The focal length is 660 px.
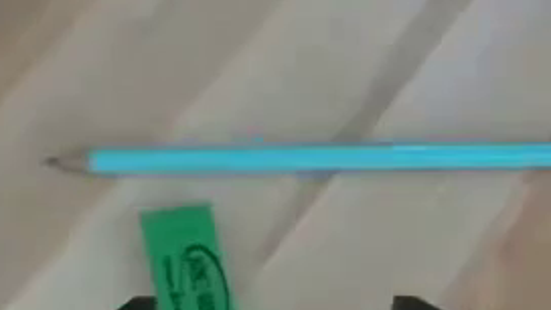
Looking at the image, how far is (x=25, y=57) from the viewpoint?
196 millimetres

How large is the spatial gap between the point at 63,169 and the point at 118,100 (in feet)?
0.09

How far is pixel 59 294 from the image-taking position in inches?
6.77

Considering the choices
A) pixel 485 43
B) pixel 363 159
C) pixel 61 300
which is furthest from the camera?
pixel 485 43

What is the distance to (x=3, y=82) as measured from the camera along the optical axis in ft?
0.63

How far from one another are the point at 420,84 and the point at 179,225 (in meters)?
0.09

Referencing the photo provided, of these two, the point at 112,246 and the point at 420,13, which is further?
the point at 420,13

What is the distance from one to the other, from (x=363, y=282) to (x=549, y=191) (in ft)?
0.21

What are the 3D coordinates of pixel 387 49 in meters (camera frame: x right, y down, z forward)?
(0.034, -0.032, 0.211)

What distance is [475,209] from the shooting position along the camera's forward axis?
0.639ft

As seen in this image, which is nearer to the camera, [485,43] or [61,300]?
[61,300]

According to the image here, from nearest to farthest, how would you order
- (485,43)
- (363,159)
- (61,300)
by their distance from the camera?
(61,300), (363,159), (485,43)

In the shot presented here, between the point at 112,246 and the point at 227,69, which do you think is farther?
the point at 227,69

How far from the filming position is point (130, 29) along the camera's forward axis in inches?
8.01

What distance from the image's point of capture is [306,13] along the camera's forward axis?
0.21m

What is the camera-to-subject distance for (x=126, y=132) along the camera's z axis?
0.627 ft

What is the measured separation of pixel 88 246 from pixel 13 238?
21 millimetres

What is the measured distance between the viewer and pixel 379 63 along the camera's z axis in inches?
8.21

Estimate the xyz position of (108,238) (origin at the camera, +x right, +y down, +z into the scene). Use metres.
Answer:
(-0.046, 0.023, 0.179)

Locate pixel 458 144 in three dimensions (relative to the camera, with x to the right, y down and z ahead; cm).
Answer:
(5.4, -0.3, 20.1)

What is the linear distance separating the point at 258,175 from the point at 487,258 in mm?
69

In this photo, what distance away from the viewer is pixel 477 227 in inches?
7.58

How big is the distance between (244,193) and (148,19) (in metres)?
0.06
